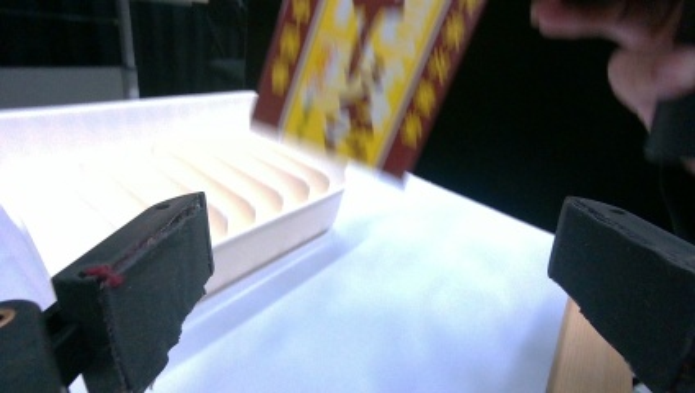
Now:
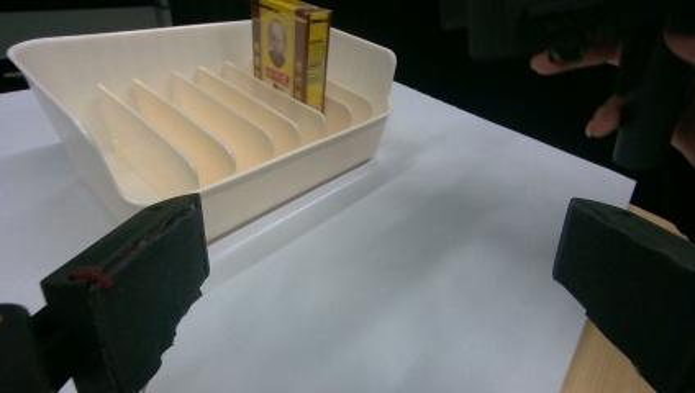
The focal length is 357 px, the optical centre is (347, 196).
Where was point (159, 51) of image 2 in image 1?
[117, 126]
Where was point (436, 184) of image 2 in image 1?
[394, 254]
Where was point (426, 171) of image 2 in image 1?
[384, 241]
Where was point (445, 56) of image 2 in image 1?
hidden
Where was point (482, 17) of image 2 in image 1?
moved
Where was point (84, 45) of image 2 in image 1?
[35, 121]
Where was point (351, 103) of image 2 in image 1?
[309, 177]
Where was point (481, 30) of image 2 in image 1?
moved
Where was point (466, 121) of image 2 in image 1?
[422, 190]
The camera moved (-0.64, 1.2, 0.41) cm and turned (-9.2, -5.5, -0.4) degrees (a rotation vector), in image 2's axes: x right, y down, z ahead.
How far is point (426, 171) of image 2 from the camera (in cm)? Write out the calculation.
Match in image 1: (384, 241)
Lens distortion: small
With the camera's turn undone = (384, 241) rotated by (9.2, 5.5, 0.4) degrees = (419, 184)
Parallax in y = 184 - 171 = 13 px
Pixels from centre = 184 - 196 = -12 px
Depth = (focal length * move down - pixels from centre * move ahead) / parallax = (357 * 1.2 - (-12) * 0.41) / 13 = (428.4 - (-4.92)) / 13 = 433.32 / 13 = 33.3 cm
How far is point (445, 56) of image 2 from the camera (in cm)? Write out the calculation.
Match in image 1: hidden, so can't triangulate
Depth by eye ~ 71.4 cm
